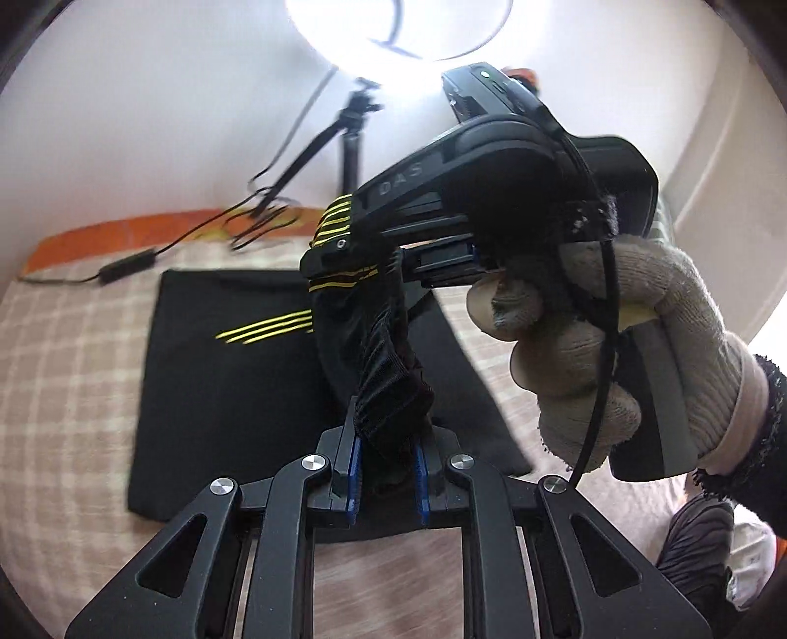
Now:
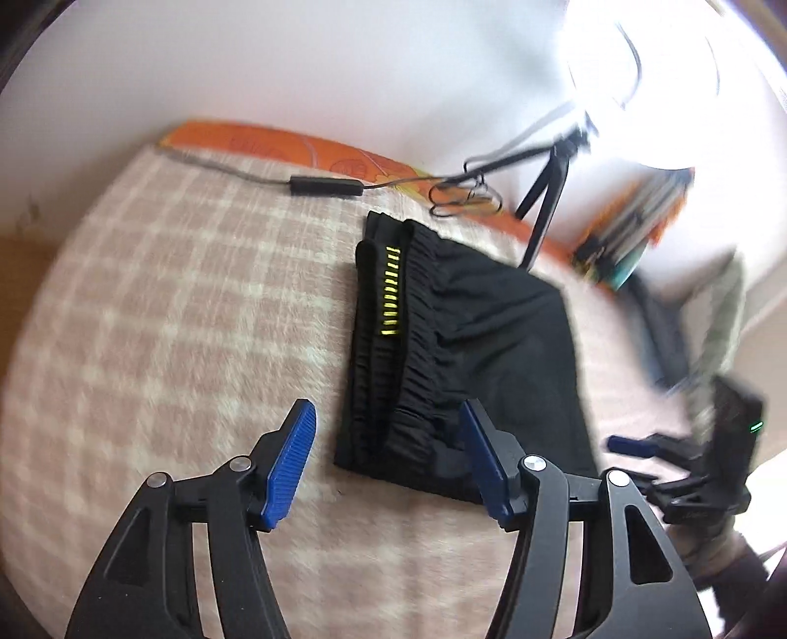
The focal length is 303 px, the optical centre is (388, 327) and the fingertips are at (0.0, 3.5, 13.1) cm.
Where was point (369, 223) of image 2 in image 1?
[160, 285]
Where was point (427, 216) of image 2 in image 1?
[224, 253]
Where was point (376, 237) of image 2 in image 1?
[161, 297]
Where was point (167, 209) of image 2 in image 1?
[22, 333]
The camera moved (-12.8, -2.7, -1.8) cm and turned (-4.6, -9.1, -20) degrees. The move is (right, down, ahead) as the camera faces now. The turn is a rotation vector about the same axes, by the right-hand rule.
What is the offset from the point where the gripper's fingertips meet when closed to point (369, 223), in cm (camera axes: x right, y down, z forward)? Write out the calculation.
In image 1: (160, 285)
Lens distortion: too large to triangulate
Depth by eye ≈ 25.7 cm
Right of the camera ≈ -1.7 cm
Down from the camera ≈ -9.3 cm
Offset = (right, down, depth) − fingertips = (-1.7, -9.3, 25.7) − (0.0, 3.5, 13.1) = (-1.7, -12.8, 12.6) cm
Would the fingertips close on that exact spot? no
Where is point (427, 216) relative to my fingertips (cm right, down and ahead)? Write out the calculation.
In image 1: (224, 253)
Lens distortion: too large to triangulate
Depth by eye ≈ 31.0 cm
Right of the camera ≈ 4.2 cm
Down from the camera ≈ -12.1 cm
Offset = (right, down, depth) − fingertips = (4.2, -12.1, 31.0) − (0.0, 3.5, 13.1) = (4.2, -15.6, 17.9) cm
Would the fingertips close on that exact spot? no
